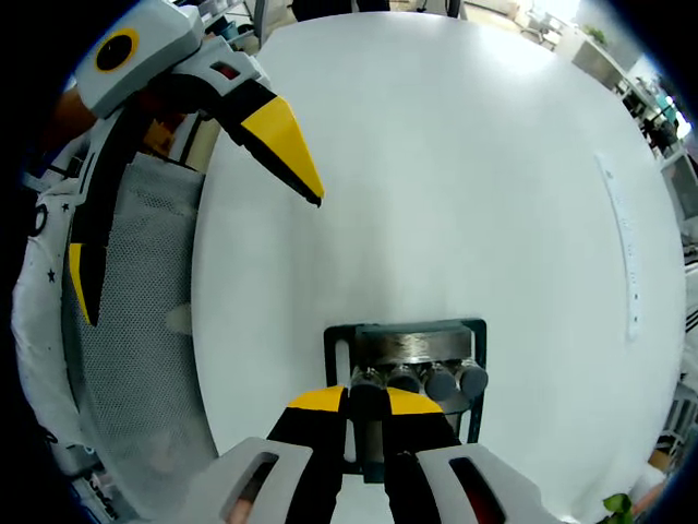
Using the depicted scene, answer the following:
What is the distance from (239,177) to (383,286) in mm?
199

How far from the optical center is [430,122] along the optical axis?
20.7cm

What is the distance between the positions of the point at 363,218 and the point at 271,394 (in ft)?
0.612

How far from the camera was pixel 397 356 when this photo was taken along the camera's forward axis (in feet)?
0.462

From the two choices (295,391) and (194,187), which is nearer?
(295,391)

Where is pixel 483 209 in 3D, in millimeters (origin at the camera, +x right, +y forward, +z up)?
(118, 192, 65)

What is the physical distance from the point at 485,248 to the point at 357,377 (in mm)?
156

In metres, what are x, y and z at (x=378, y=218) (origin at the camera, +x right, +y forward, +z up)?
(0.016, 0.199, 0.051)

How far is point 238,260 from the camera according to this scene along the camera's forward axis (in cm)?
20.7

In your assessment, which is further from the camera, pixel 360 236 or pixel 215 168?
pixel 215 168

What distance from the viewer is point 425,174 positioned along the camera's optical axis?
20.0 centimetres

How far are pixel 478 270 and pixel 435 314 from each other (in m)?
0.056

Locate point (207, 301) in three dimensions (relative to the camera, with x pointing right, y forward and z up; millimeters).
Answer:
(-162, 206, -26)

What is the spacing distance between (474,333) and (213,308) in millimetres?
253

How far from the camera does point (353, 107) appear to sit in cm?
21.7

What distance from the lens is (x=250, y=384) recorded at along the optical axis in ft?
0.632

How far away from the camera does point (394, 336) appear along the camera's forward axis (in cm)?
14.4

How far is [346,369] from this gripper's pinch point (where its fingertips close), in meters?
0.064

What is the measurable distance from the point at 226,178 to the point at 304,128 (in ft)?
0.355

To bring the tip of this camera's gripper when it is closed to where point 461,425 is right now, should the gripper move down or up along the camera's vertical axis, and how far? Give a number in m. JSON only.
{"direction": "down", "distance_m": 0.075}

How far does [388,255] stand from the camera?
195 millimetres

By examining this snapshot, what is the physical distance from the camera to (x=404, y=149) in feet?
0.673

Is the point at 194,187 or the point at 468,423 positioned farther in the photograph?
the point at 194,187

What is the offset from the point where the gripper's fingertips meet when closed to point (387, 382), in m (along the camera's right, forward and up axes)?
(0.012, 0.001, 0.000)

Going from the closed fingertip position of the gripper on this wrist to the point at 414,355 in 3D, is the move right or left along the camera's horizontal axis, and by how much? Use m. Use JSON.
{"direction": "right", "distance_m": 0.031}
